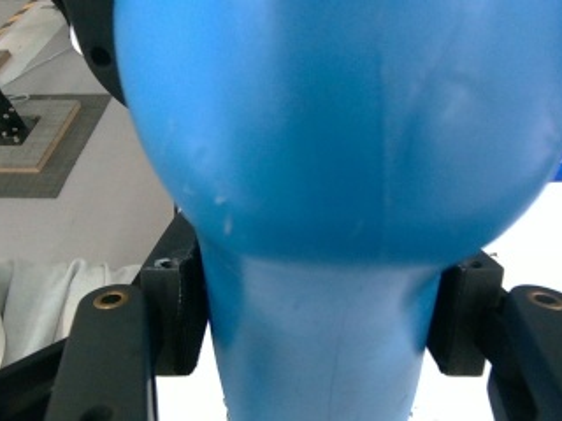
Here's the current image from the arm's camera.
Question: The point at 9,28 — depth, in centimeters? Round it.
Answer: I'd say 198 centimeters.

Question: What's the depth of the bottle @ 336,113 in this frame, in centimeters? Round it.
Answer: It's 4 centimeters away.

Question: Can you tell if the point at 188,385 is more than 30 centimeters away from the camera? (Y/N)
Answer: N

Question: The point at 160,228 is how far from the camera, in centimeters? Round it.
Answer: The depth is 110 centimeters.

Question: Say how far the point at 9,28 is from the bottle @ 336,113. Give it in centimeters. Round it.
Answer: Somewhere around 262 centimeters.

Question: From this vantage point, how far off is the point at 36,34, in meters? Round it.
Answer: About 1.94 meters.

